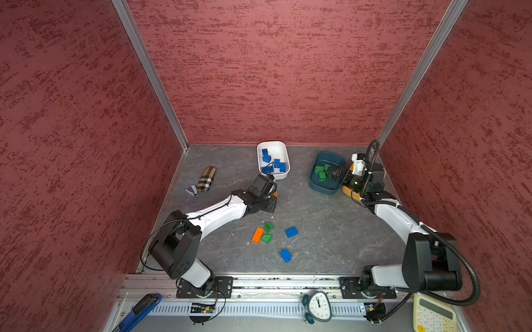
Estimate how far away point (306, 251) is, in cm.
84.8
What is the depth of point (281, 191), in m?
1.037
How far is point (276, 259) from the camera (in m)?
0.829
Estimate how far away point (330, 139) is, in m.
1.240
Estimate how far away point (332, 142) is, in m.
1.261
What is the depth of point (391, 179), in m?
1.138
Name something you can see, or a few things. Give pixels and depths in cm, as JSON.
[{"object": "small grey clip object", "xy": [192, 191], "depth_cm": 100.9}, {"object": "yellow calculator", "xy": [430, 314], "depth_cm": 68.8}, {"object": "white analog clock", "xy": [316, 306], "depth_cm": 69.1}]
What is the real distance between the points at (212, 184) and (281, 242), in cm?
46.2
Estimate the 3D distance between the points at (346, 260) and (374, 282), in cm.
18.7
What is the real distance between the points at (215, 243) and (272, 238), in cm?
25.1
